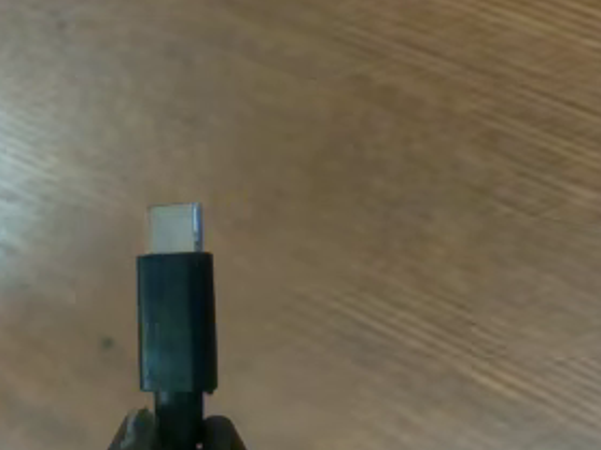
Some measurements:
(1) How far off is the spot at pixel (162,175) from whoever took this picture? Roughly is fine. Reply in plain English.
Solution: Its depth is about 222 mm.
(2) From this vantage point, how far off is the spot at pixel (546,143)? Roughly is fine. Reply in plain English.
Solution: The camera is 199 mm from the spot at pixel (546,143).
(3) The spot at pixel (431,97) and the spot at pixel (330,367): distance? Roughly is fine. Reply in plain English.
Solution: It comes to 85 mm.
